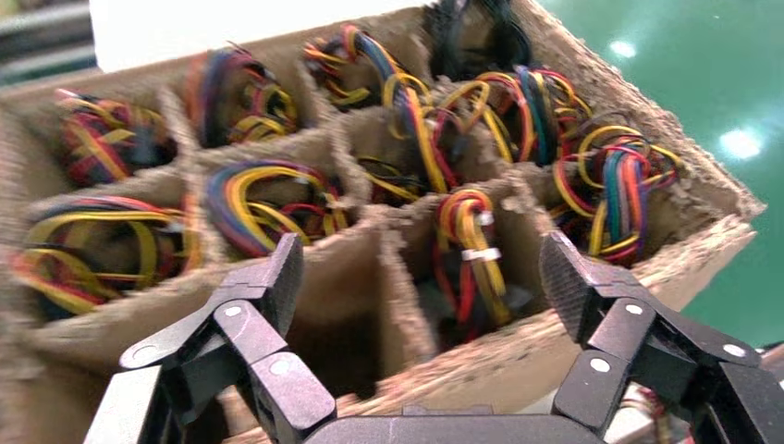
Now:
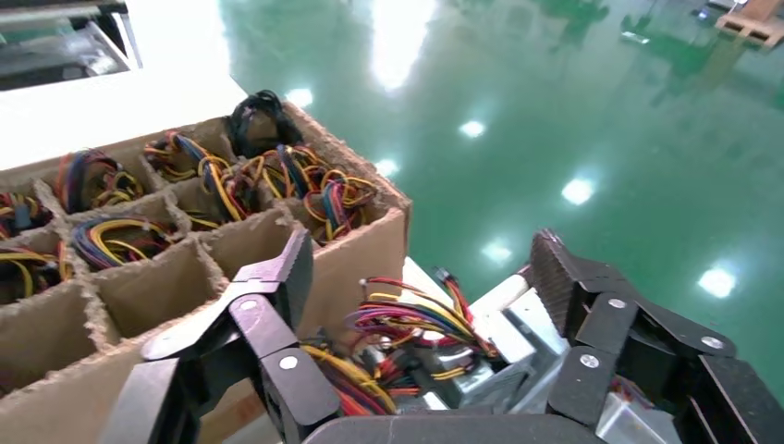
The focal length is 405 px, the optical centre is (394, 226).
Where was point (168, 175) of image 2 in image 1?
[332, 94]
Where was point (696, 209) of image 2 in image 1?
out of view
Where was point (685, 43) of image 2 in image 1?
out of view
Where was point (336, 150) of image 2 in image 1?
[605, 83]
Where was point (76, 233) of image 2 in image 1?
[210, 185]
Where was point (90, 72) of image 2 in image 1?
out of view
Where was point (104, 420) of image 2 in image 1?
out of view
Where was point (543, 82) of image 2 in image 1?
out of view
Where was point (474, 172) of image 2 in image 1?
hidden
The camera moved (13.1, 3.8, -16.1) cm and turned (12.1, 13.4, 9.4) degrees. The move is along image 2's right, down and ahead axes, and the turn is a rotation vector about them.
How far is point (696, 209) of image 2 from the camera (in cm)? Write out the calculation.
Match in image 1: out of view, so can't triangulate
Estimated depth ≈ 202.5 cm
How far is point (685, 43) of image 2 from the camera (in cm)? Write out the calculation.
Match in image 1: out of view, so can't triangulate
Estimated depth ≈ 369.3 cm
